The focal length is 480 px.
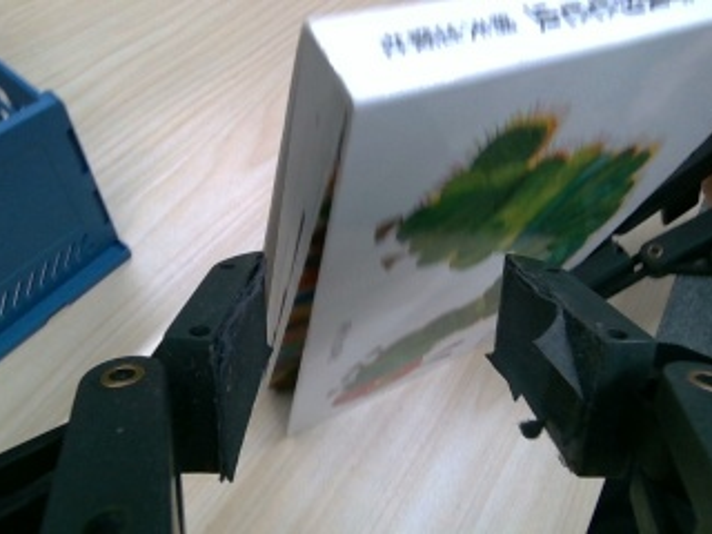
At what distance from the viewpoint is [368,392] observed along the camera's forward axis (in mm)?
215

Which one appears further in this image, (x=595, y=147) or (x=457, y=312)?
(x=457, y=312)

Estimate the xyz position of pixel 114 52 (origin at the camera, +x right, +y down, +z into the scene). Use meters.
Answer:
(-0.155, -0.138, 0.302)

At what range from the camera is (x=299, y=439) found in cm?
20.9

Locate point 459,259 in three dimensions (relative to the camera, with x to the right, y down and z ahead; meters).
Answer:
(0.031, -0.002, 0.144)

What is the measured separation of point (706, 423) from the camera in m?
0.056

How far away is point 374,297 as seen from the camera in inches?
5.42

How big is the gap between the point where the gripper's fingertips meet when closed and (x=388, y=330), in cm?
5.4

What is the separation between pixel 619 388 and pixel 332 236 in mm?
59

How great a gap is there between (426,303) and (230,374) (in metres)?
0.096

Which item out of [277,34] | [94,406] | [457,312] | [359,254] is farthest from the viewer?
[277,34]

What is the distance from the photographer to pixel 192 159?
273 millimetres

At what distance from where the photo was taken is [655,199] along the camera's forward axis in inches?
8.57

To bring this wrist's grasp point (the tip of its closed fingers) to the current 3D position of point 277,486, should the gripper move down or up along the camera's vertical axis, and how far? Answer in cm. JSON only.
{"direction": "down", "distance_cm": 8.4}

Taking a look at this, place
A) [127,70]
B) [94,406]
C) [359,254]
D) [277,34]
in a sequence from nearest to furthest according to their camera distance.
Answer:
[94,406], [359,254], [127,70], [277,34]

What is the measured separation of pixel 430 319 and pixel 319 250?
0.083 meters

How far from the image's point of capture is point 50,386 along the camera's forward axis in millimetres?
199

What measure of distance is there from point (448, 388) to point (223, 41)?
0.269 meters

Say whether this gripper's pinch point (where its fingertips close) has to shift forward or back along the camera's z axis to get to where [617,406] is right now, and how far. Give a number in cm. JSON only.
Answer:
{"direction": "back", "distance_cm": 4.2}

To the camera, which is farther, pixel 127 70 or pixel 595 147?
pixel 127 70

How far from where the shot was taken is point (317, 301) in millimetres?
124

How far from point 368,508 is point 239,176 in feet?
0.600

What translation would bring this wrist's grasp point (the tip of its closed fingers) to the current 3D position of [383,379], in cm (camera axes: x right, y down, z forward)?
(0.5, 4.2, 9.7)

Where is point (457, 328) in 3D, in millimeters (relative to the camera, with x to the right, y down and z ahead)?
(42, 26, 203)

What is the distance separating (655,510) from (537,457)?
0.593 feet

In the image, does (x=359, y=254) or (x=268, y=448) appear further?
(x=268, y=448)

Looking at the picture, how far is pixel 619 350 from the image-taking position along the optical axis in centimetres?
6.8
